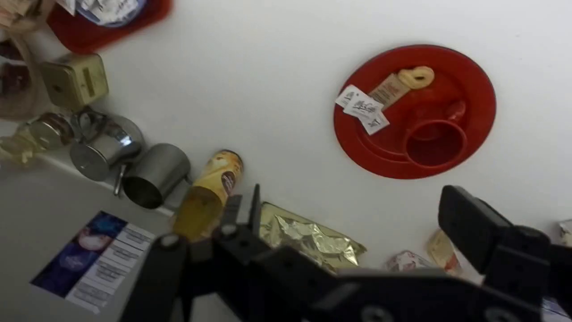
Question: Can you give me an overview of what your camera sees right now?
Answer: I'm looking down at a white surface with a red plate that holds a red cup, some small packets and a small beige item. To the left are metal mugs, a bottle with a yellow label and several other items, and a shiny gold packet lies near the bottom. Dark parts of my gripper are visible along the lower edge.

Question: Length of the straight line joining pixel (492,198) and pixel (538,96) (cm)? Round it. Tell me briefly.
Answer: Looks like 21 centimetres.

Question: How far would I have to move to get from pixel (383,79) to the cup at (435,144) in a straight line (cm)? Round it. Tell me briefly.
Answer: Estimated: 16 centimetres.

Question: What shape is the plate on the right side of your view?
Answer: It is round, looking slightly oval from this angle.

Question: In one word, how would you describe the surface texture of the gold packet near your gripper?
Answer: Crinkled

Question: in the picture how much farther away pixel (55,135) is than pixel (383,79)
Use cm. Round it. Tell me briefly.
Answer: by 15 centimetres

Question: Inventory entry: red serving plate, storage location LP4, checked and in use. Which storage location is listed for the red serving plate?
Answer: The red serving plate's storage location is LP4.

